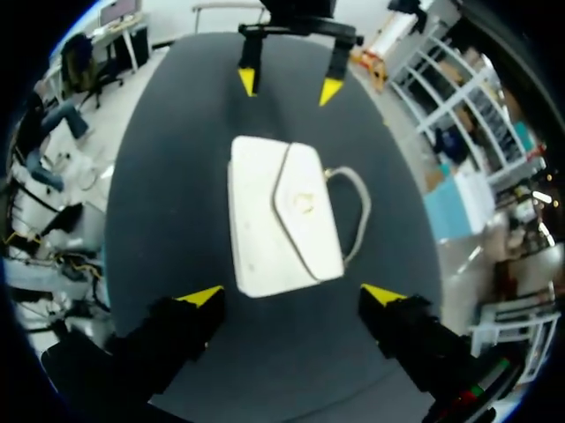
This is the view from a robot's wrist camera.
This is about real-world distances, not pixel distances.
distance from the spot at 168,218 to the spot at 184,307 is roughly 8 inches
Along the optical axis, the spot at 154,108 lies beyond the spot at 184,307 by 8 inches.
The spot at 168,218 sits 9 inches from the camera.
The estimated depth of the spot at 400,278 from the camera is 13 inches.
